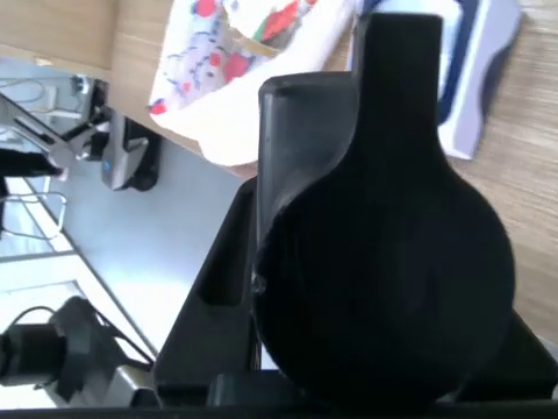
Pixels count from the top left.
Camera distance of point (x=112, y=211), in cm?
roughly 245.9 cm
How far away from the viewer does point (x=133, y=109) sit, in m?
roughly 0.691 m
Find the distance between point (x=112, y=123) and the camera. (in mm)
roughly 1885 mm
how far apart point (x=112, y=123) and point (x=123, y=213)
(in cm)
roughly 64.8 cm
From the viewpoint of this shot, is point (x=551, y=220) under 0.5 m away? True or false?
true
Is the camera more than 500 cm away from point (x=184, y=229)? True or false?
false
